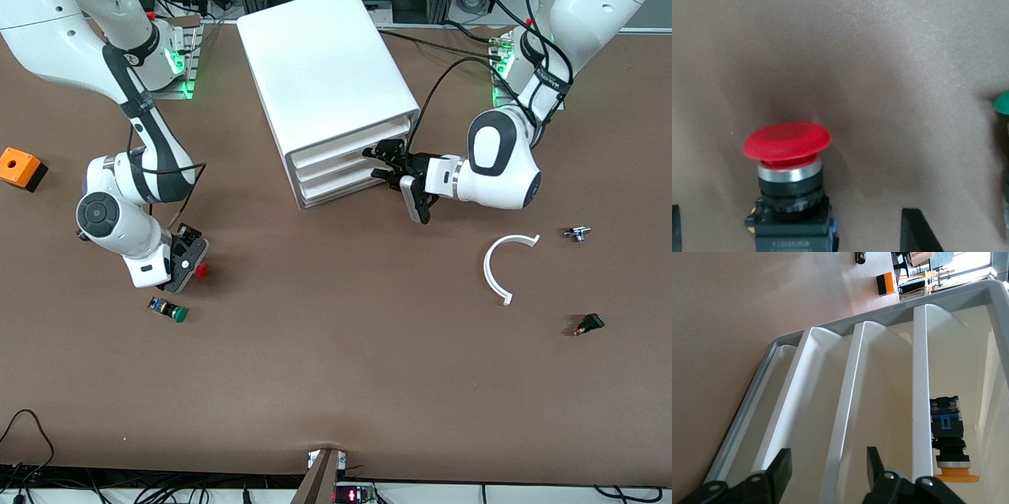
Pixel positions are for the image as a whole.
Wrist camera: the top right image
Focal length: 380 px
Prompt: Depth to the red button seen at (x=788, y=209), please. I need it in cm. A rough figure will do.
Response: Approximately 16 cm.

